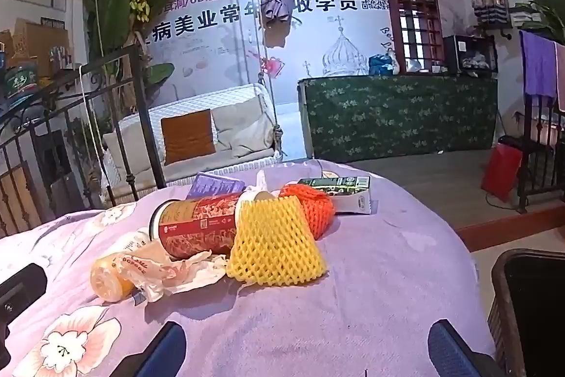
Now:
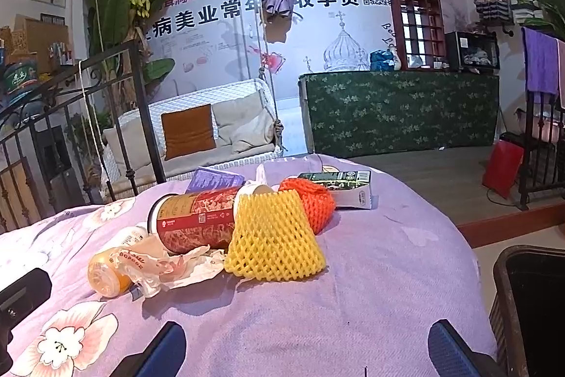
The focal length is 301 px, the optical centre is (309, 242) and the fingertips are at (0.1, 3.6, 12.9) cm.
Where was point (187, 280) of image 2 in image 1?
[190, 285]
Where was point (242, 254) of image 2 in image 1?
[243, 259]
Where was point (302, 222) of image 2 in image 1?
[303, 227]
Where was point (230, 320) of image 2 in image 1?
[233, 324]
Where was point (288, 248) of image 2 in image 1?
[289, 253]
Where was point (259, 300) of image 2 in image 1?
[260, 304]
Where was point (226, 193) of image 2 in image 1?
[228, 199]
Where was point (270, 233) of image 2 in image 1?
[271, 238]
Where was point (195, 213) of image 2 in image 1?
[197, 219]
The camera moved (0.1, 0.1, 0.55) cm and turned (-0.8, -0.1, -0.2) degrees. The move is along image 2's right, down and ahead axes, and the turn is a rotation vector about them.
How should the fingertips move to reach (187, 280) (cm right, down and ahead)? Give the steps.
Same point in image 1: (190, 285)
Lens distortion: small
Corrected for the turn = (190, 285) rotated by (0.8, 0.1, 0.2) degrees = (191, 280)
Shift in x = 191 - 187 = 4 px, too small to triangulate
Depth by eye: about 26.7 cm
Right of the camera: about -11.5 cm
Down from the camera: about 3.6 cm
From the fingertips = (right, down, depth) - fingertips = (-11.5, 3.6, 26.7) - (0.1, 3.6, 12.9) = (-11.6, 0.0, 13.8) cm
Between the fingers? no
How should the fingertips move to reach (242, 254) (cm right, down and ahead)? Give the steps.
Same point in image 1: (243, 259)
Lens distortion: small
Corrected for the turn = (243, 259) rotated by (0.8, 0.1, 0.2) degrees = (244, 255)
Shift in x = 244 - 242 = 2 px, too small to triangulate
Depth by eye: about 29.3 cm
Right of the camera: about -6.7 cm
Down from the camera: about 1.2 cm
From the fingertips = (right, down, depth) - fingertips = (-6.7, 1.2, 29.3) - (0.1, 3.6, 12.9) = (-6.8, -2.4, 16.4) cm
Between the fingers? no
